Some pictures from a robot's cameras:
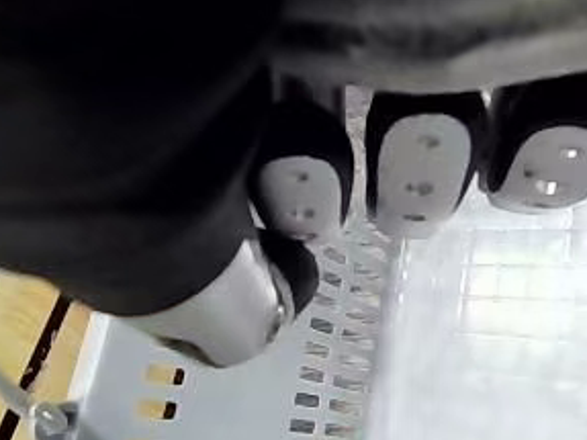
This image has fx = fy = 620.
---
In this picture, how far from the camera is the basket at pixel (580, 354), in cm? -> 30.1
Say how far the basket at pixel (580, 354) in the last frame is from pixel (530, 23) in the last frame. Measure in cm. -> 27.5
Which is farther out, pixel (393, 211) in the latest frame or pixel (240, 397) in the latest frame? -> pixel (240, 397) in the latest frame
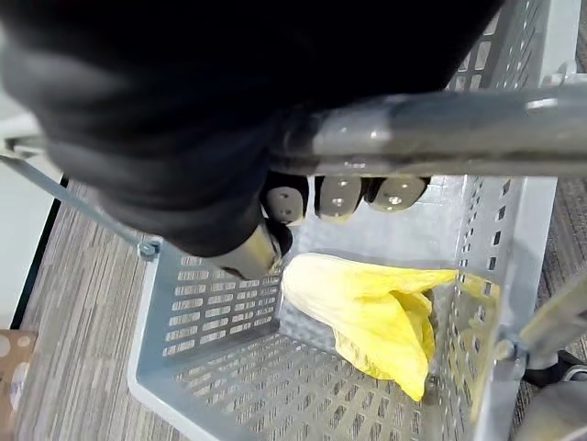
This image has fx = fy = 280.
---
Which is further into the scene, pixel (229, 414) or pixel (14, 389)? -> pixel (14, 389)
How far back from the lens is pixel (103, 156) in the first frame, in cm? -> 6.4
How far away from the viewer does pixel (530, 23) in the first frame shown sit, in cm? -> 6.8
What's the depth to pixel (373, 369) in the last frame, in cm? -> 29.3
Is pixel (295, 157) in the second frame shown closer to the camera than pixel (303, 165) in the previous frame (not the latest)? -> Yes.
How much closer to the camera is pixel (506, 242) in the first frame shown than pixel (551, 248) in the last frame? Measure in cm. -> 12.9
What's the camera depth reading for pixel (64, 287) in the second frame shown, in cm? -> 125.3
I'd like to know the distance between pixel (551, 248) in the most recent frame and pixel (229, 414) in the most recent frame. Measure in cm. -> 53.7
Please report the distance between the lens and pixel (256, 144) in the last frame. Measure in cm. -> 5.9
